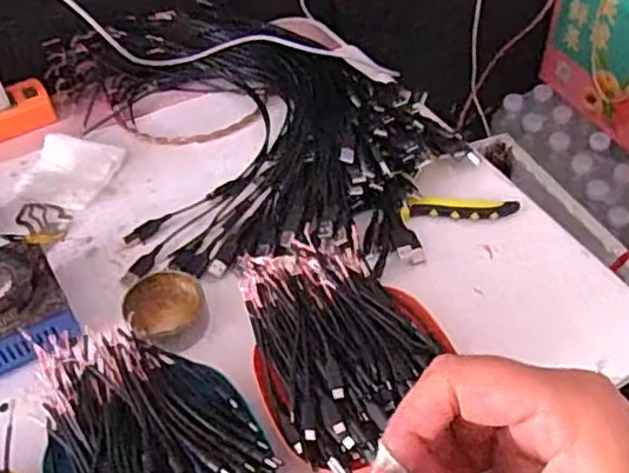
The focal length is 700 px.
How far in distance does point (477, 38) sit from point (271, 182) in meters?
0.569

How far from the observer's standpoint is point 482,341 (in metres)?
0.539

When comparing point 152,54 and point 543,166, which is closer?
point 152,54

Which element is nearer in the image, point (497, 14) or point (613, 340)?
point (613, 340)

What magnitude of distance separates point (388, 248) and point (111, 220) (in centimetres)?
25.9

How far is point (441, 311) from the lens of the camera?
559 mm

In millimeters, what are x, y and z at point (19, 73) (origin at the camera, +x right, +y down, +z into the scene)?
(-311, -172, 740)

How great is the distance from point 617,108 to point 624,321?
623mm

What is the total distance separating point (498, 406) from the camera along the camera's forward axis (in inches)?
8.57

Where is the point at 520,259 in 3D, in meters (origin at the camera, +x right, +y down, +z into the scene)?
(0.173, 0.019, 0.584)

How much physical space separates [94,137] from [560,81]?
0.773 m

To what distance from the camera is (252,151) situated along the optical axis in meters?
0.686

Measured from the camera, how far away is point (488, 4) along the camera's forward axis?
104.9 centimetres

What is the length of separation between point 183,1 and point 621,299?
0.571m

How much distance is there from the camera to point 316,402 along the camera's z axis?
45.7cm

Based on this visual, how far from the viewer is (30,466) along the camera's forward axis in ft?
1.511

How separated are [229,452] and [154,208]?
0.947 feet

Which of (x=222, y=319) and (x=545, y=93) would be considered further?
(x=545, y=93)

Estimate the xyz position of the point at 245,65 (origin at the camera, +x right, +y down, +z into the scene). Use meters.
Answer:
(-0.075, -0.187, 0.763)

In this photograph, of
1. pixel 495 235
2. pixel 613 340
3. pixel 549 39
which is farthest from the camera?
pixel 549 39

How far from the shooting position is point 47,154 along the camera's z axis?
0.689 metres

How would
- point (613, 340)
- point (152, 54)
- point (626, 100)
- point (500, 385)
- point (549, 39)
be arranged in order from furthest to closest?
point (549, 39) → point (626, 100) → point (152, 54) → point (613, 340) → point (500, 385)

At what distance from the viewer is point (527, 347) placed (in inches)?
20.95
